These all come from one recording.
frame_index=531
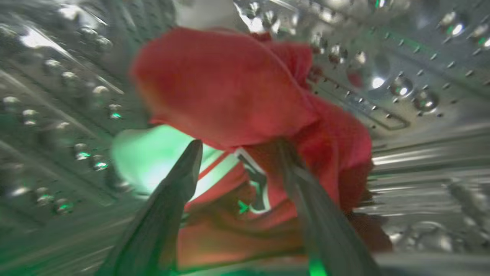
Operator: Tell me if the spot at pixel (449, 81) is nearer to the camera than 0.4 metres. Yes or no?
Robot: Yes
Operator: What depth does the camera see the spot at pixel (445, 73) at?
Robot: 0.178 metres
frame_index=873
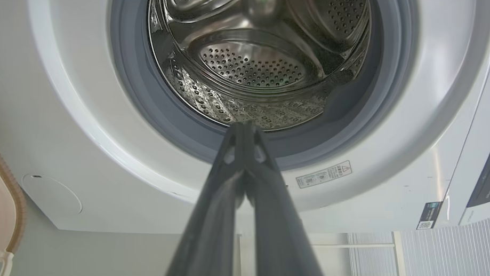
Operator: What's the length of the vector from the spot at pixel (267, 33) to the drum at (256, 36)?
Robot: 0.029 metres
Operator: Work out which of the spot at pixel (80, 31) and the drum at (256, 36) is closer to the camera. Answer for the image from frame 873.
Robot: The spot at pixel (80, 31)
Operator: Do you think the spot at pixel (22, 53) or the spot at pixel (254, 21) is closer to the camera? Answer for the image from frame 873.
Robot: The spot at pixel (22, 53)
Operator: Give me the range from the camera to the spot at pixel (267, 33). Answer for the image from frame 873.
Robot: 0.663 metres
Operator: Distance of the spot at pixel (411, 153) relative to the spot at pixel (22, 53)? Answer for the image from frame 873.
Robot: 0.509 metres
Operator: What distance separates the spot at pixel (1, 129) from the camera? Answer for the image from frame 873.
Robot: 0.396 metres
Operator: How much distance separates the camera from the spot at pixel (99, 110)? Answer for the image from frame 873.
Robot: 0.374 metres
